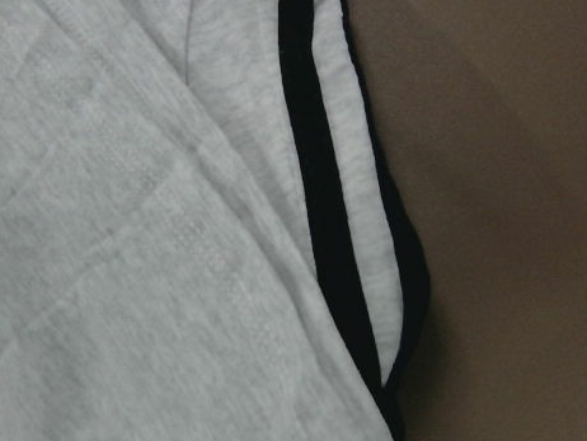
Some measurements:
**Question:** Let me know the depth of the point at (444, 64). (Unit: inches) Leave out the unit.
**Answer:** 7.6

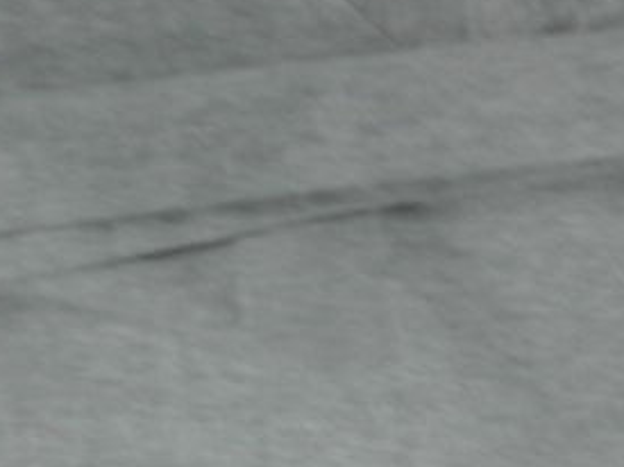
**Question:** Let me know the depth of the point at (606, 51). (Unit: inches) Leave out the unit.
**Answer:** 10.6

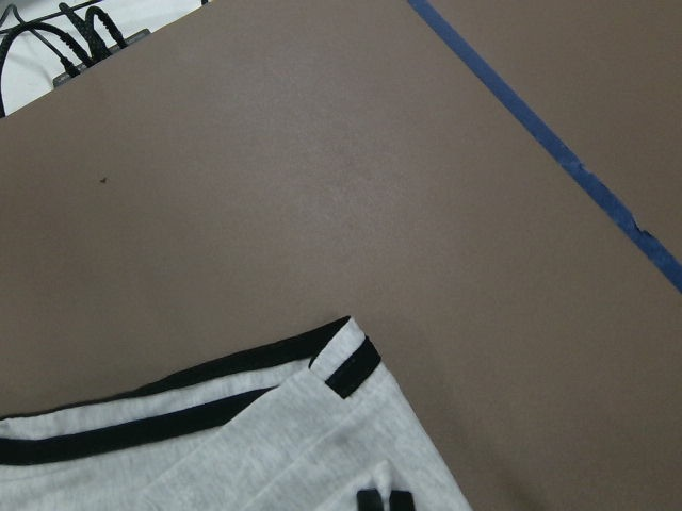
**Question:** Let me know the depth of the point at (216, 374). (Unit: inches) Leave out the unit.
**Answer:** 9.3

